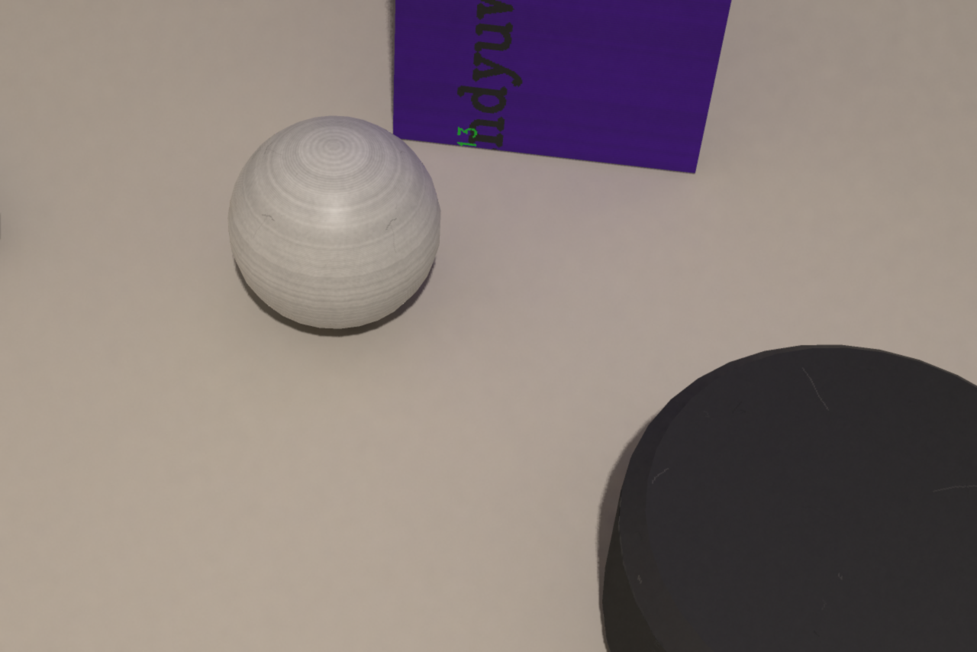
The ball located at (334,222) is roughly 1.6 inches across.
